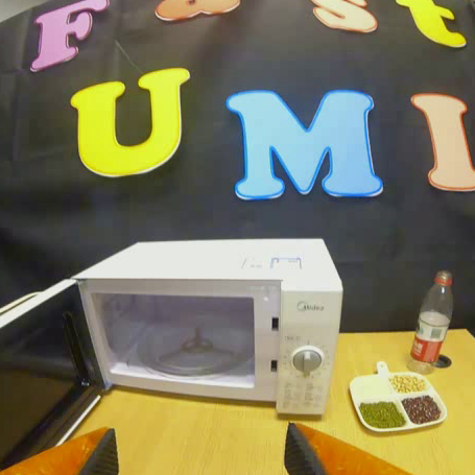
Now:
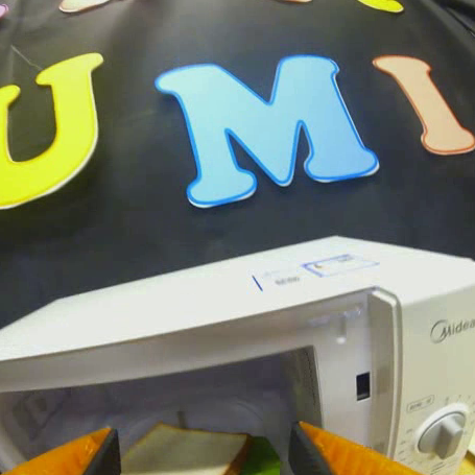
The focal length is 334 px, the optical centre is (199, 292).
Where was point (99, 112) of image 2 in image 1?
[183, 119]
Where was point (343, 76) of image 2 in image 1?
[376, 112]
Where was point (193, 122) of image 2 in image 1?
[249, 137]
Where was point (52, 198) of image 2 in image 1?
[144, 175]
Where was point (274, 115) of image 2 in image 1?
[309, 140]
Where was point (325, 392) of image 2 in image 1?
[256, 323]
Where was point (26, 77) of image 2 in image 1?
[130, 76]
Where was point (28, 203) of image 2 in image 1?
[127, 176]
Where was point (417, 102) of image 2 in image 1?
[437, 141]
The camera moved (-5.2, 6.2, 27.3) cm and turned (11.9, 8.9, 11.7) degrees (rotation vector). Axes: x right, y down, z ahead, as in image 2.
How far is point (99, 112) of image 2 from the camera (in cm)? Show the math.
In image 1: (183, 119)
Lens distortion: too large to triangulate
Depth by eye: about 47.6 cm
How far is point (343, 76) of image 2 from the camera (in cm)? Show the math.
In image 1: (376, 112)
Lens distortion: too large to triangulate
Depth by eye: about 46.9 cm
